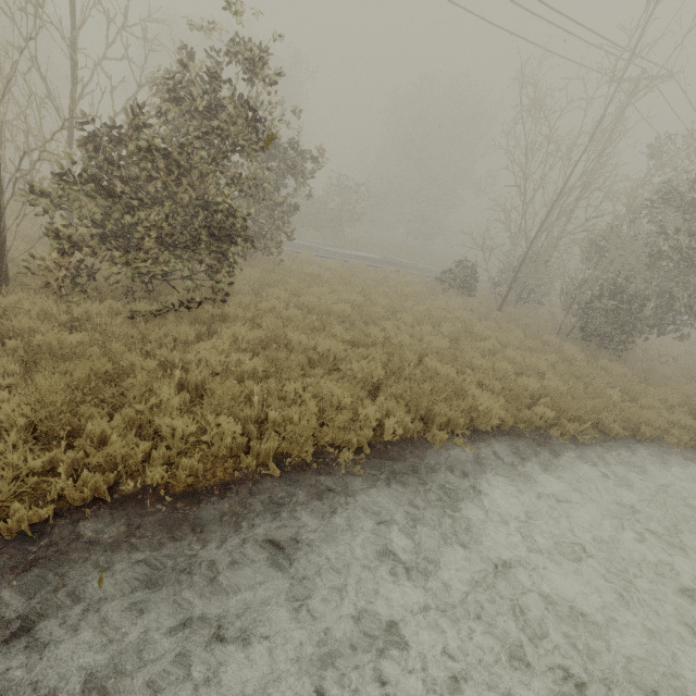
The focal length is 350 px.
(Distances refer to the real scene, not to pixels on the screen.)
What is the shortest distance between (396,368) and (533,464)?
306 cm

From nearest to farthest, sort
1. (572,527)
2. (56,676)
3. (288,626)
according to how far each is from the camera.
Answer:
(56,676), (288,626), (572,527)

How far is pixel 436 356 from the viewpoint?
8.85 m

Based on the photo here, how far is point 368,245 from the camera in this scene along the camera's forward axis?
33.4m

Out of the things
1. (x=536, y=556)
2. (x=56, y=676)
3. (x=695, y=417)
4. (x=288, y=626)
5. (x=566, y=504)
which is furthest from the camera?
(x=695, y=417)

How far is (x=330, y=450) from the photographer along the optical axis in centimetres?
511

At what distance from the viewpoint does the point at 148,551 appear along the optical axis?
3.29m

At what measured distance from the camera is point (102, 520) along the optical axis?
342 centimetres

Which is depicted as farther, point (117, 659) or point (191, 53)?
point (191, 53)

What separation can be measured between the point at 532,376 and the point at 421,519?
6.18m

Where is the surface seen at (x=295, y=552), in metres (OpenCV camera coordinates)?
(-0.56, 2.17, 3.68)

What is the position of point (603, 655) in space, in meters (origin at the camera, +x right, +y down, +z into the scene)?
(2.68, 3.23, 3.66)

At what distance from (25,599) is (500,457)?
6286 millimetres

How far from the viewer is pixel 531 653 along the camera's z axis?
3479 mm

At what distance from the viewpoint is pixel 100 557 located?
3.14 meters

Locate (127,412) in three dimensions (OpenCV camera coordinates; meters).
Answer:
(-2.70, 0.79, 4.27)

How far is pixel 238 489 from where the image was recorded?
413cm

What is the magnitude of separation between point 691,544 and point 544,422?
9.03 feet

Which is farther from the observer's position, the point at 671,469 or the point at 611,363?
the point at 611,363

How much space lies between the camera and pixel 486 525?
15.6ft

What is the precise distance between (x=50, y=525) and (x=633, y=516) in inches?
317

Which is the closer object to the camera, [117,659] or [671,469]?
[117,659]

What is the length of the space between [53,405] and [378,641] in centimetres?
437
